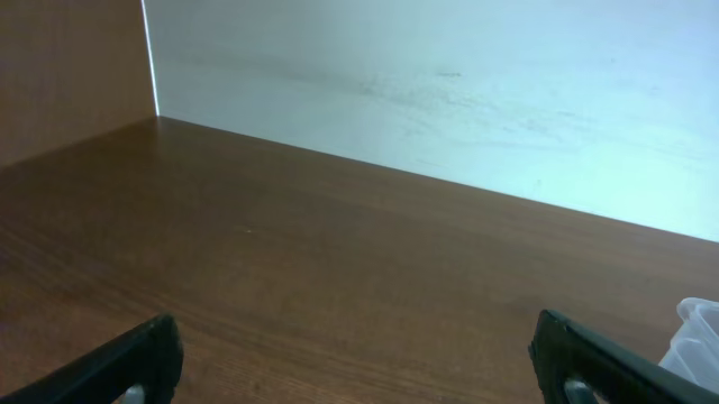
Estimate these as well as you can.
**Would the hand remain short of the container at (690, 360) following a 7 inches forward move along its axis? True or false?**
false

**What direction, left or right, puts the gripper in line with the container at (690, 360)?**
right

